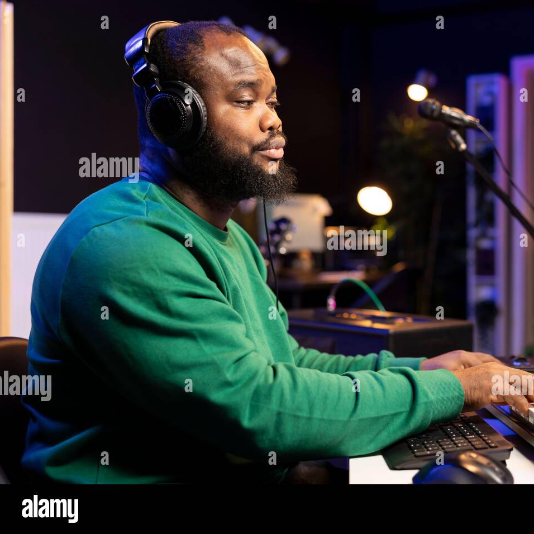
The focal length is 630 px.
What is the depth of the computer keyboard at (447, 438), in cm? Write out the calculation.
Edge pixels: (381, 454), (510, 442)
Actual size parallel to the image plane ~ 20.5 cm
Size in pixels = sqrt((510 - 381)**2 + (454 - 442)**2) = 130 px
Distance from the camera = focal length * actual size / size in pixels = 630 * 20.5 / 130 = 99.3 cm
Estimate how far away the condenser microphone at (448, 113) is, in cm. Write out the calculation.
Edge pixels: (418, 105), (478, 125)
Actual size parallel to the image plane ~ 17.0 cm
Size in pixels = sqrt((478 - 418)**2 + (125 - 105)**2) = 63 px
Distance from the camera = focal length * actual size / size in pixels = 630 * 17.0 / 63 = 170.0 cm
